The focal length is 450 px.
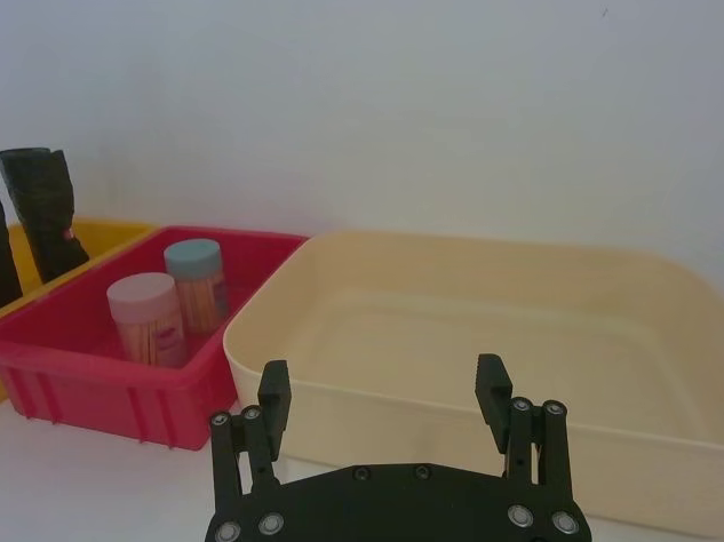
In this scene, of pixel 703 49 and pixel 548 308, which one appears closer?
pixel 703 49

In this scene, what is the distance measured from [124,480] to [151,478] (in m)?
0.02

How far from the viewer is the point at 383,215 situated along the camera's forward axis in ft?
1.42

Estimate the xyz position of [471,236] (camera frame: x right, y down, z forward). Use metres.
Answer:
(0.101, -0.032, 0.414)

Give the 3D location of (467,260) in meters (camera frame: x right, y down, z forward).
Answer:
(0.096, -0.010, 0.415)

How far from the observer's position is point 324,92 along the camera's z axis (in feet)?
1.30

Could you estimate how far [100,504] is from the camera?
26.4 centimetres

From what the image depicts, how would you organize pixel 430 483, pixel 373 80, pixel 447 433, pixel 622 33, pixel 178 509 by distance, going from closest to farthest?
pixel 430 483, pixel 447 433, pixel 178 509, pixel 622 33, pixel 373 80

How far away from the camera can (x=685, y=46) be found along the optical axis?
0.31m

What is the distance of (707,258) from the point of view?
1.178 ft

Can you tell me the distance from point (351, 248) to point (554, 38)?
0.24 metres

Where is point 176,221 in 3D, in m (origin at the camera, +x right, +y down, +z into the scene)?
(-0.213, -0.057, 0.515)

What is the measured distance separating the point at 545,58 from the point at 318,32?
0.18 meters

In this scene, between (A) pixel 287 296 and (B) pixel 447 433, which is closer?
(B) pixel 447 433

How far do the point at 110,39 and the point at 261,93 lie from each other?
17.0cm

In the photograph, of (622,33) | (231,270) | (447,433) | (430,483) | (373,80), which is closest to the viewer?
(430,483)

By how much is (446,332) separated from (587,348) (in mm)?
118

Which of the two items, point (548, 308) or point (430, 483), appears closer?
point (430, 483)

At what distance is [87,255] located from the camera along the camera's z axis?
45.1 cm

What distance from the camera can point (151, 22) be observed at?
41.8 cm

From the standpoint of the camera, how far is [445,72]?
1.181 feet

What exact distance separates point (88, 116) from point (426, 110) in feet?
1.22

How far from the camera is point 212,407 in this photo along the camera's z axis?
0.29 metres
